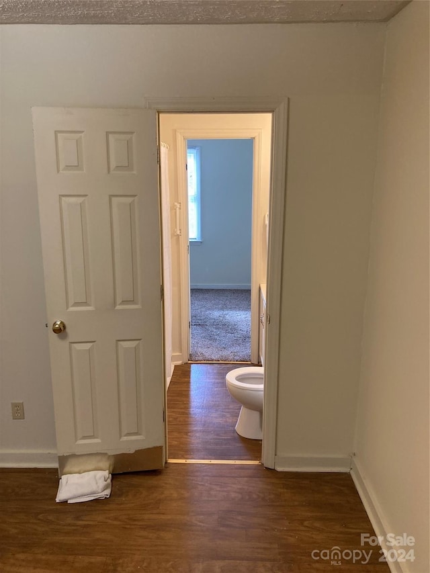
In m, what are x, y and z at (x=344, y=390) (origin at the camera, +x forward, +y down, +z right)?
(2.34, 0.60, 0.74)

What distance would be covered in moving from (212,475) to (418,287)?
1.56 m

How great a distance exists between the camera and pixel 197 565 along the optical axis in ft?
5.91

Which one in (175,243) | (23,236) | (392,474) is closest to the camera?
(392,474)

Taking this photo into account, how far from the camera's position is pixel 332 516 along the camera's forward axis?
81.5 inches

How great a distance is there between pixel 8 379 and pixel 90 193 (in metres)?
1.20

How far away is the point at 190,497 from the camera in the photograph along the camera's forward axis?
87.0 inches

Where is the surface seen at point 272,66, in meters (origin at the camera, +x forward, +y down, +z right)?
(2.01, -1.09, 0.28)

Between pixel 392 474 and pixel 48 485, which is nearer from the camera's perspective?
pixel 392 474

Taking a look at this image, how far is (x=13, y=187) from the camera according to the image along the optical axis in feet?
7.01

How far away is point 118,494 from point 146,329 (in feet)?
3.02

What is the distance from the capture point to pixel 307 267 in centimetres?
220

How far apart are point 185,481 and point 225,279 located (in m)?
4.79

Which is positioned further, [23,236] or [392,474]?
[23,236]

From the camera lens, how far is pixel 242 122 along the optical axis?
11.6ft

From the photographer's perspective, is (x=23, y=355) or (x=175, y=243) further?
(x=175, y=243)

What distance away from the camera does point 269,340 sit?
2.29 meters

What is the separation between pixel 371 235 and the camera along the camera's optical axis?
2146 mm

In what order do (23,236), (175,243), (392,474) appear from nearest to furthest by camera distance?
(392,474), (23,236), (175,243)

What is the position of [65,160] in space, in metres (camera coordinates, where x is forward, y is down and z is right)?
(2.01, -0.62, -0.74)

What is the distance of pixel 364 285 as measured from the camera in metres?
2.21

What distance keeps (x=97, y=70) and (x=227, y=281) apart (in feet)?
16.7

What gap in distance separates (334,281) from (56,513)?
190cm
